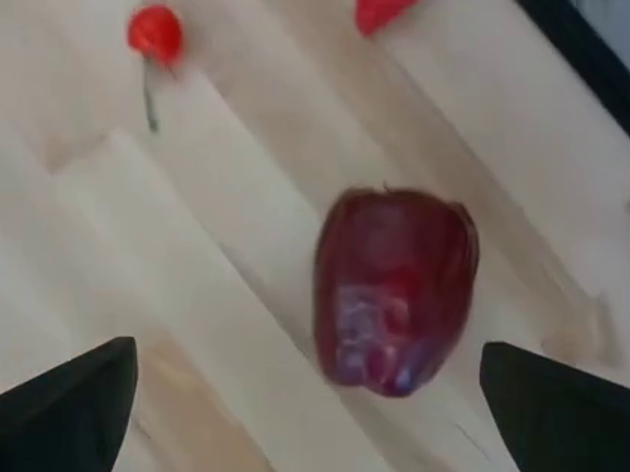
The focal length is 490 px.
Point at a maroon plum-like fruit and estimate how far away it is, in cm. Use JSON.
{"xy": [399, 248], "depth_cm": 17.0}
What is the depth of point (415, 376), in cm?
17.8
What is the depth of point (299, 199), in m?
0.231
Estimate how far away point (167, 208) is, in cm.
23.2
